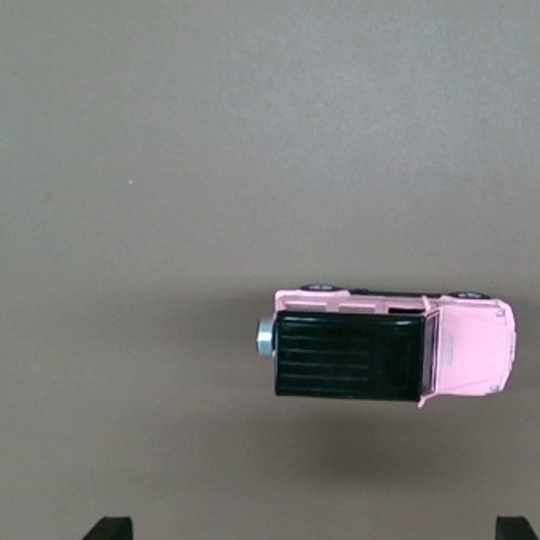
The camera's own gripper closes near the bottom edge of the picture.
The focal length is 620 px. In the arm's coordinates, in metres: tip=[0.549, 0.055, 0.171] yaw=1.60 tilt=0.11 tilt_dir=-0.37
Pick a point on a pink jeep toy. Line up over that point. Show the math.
Pink jeep toy: pixel (338, 342)
Going straight down, the gripper lands at: (345, 371)
Error right in the picture ≈ -0.004 m
Error up in the picture ≈ 0.014 m
Picture right, in the arm's axes = (cos(yaw), sin(yaw)) = (cos(1.60), sin(1.60)) = (-0.029, 1.000)
Picture up, in the arm's axes = (-sin(yaw), cos(yaw)) = (-1.000, -0.029)
Move = error right × picture right + error up × picture up = -0.004 × (-0.029, 1.000) + 0.014 × (-1.000, -0.029) = (-0.014, -0.004) m
Target = tip + move = (0.549, 0.055) + (-0.014, -0.004) = (0.535, 0.051) m
Distance to move = √((-0.014)² + (-0.004)²) = 0.015 m
Already lined up (within 0.02 m)? 0.015 < 0.02, so yes
